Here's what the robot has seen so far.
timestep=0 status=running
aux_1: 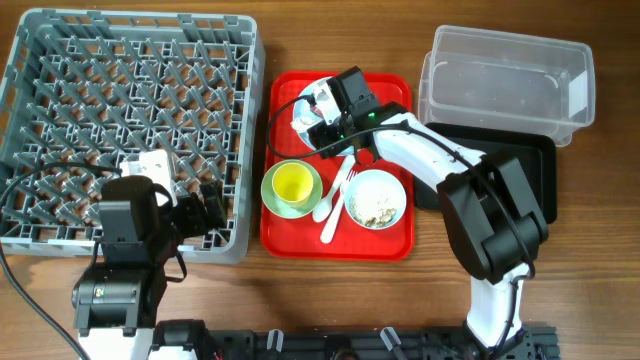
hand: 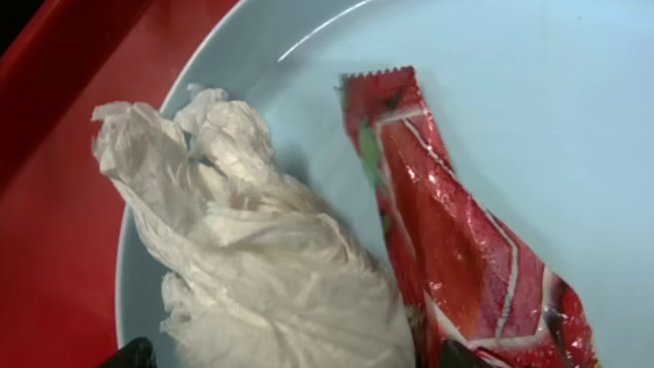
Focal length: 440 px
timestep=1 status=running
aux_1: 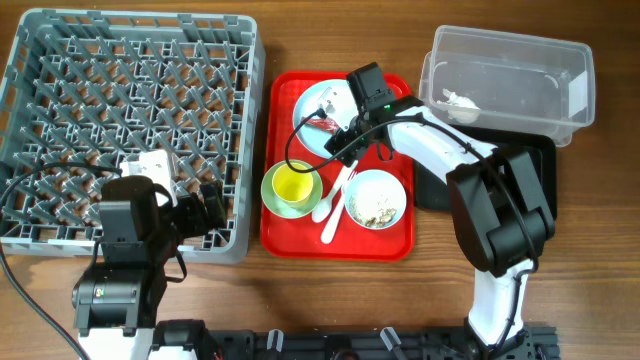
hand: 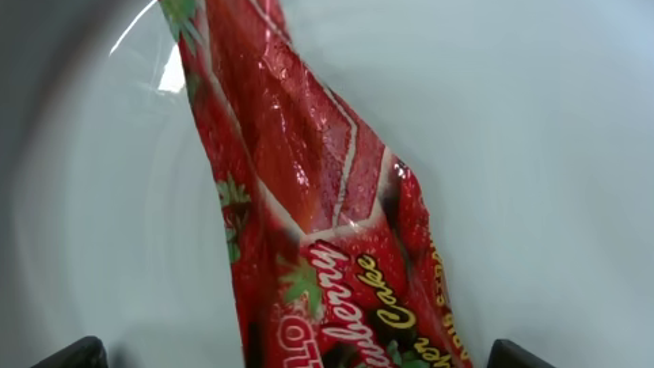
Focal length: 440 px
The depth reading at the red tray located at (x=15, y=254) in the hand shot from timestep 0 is 12.7 cm.
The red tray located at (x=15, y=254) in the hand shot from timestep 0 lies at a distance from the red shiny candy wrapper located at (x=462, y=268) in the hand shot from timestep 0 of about 12.9 cm.
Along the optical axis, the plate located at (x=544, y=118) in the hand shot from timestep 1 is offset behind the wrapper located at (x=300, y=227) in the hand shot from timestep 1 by 2.3 cm.
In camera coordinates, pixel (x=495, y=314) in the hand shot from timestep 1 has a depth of 10.5 cm.
